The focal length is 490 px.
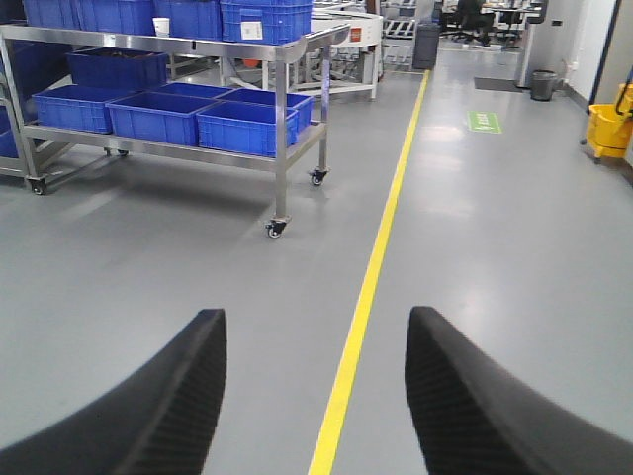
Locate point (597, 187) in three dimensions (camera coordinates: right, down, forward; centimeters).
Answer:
(180.5, -22.1, 316.4)

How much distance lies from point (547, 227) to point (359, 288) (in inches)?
48.54

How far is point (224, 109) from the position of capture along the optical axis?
8.318ft

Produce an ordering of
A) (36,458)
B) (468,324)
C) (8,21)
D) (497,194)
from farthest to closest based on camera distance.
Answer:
(497,194) > (8,21) > (468,324) > (36,458)

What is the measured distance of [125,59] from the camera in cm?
268.0

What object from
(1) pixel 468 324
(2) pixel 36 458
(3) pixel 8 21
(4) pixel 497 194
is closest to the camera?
(2) pixel 36 458

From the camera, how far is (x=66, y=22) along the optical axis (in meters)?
2.289

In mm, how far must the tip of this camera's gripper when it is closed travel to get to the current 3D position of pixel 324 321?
1735

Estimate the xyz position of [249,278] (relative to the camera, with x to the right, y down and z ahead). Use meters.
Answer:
(-0.279, 0.239, 2.057)

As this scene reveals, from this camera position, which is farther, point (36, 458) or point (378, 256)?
point (378, 256)

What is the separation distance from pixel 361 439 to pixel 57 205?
81.41 inches

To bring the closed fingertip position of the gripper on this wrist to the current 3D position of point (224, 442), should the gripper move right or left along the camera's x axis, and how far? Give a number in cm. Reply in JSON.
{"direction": "left", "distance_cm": 25.0}

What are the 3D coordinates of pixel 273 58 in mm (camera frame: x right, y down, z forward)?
(-177, -677, 2036)

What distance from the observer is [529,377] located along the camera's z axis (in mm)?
1610

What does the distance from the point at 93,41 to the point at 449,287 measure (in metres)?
1.911

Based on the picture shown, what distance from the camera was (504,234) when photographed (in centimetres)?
252.8

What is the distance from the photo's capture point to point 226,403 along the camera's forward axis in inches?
57.27

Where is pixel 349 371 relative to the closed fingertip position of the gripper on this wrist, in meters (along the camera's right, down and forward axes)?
(0.108, 0.456, 1.472)

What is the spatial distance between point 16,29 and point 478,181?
2675 mm

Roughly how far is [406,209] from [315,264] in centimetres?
81.4

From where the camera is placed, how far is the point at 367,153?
3.566 metres

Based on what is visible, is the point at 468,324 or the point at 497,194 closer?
the point at 468,324

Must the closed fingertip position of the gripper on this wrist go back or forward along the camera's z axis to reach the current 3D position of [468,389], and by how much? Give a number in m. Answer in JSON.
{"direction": "back", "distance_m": 0.038}

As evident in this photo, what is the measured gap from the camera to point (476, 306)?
6.385ft

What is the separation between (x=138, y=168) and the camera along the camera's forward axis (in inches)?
123.45

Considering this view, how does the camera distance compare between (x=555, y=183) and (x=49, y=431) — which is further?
(x=555, y=183)

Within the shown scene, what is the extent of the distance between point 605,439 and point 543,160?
391.3 centimetres
